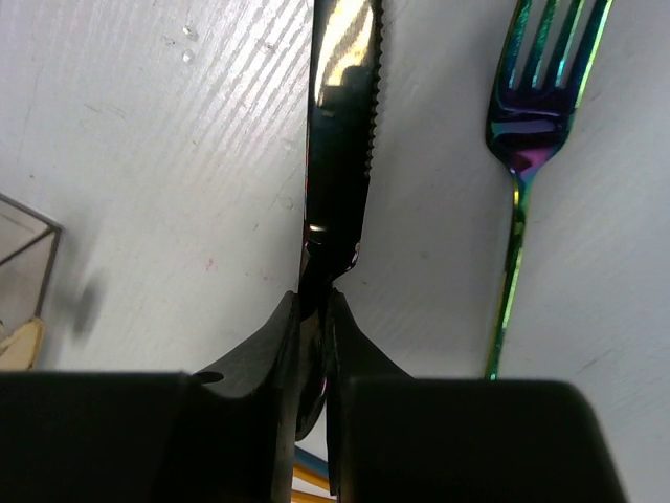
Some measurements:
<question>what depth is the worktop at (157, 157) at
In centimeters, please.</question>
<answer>13.4 cm, roughly.</answer>
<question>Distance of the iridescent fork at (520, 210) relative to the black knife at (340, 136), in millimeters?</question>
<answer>About 61 mm.</answer>
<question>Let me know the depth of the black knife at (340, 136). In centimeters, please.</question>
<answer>It's 11.7 cm away.</answer>
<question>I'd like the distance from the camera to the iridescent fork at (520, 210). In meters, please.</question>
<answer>The depth is 0.128 m.</answer>
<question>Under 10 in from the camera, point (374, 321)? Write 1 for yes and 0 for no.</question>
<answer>1</answer>
